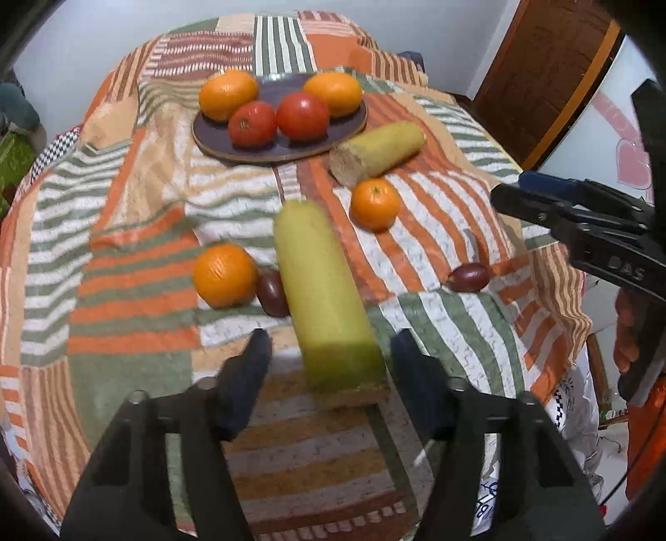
(1) Depth of the dark plate seen at x=217, y=143 from the viewer?
1. 21 centimeters
2. 10 centimeters
Solution: 1
(2) Point x=388, y=459 is less than 20 centimeters from camera, true?
1. No
2. Yes
Solution: 2
(3) does point x=218, y=226 exceed 20 centimeters in distance from the camera
1. Yes
2. No
Solution: 2
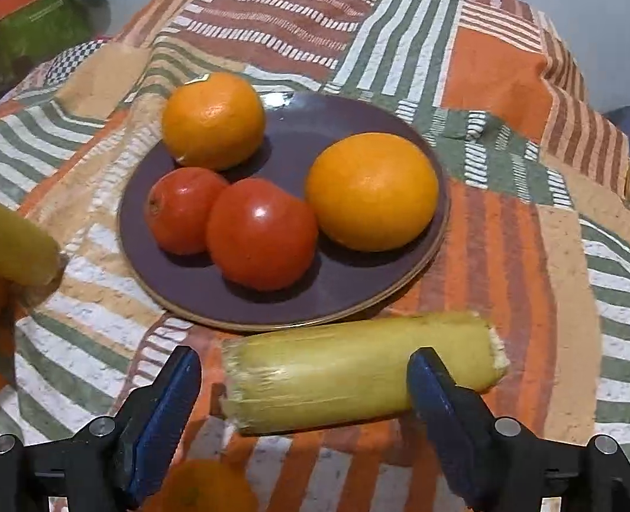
(4) Depth of the dark plate seen at x=313, y=127 from the viewer?
1. 25 centimeters
2. 8 centimeters
3. 14 centimeters
Solution: 1
(5) Point x=568, y=428 is less than 30 centimeters from camera, true?
1. No
2. Yes
Solution: 2
(6) does the small orange seen at x=210, y=505 exceed 20 centimeters in distance from the camera
1. Yes
2. No
Solution: 2
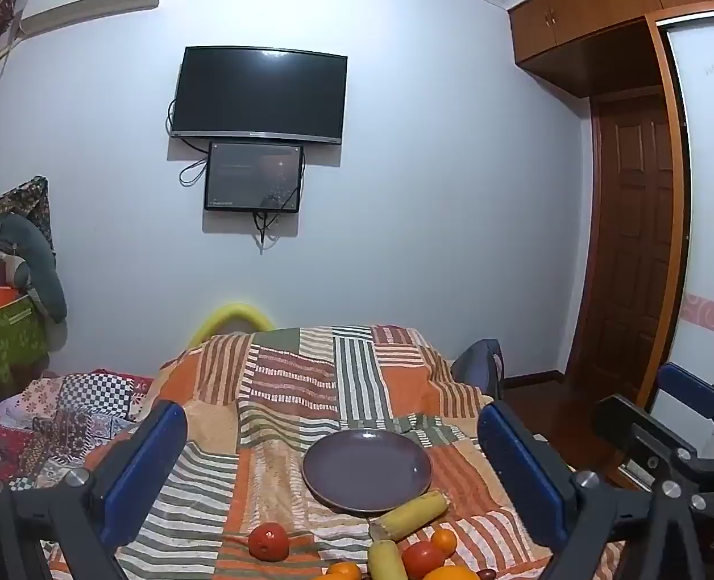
(7) Depth of the striped patchwork cover seen at x=287, y=386 from the viewer?
1. 67 centimeters
2. 45 centimeters
Solution: 1
(8) Point x=176, y=46 is less than 70 centimeters from camera, true?
1. No
2. Yes
Solution: 1
(9) does the TV seen at x=260, y=95 exceed 200 centimeters in distance from the camera
1. Yes
2. No
Solution: 2
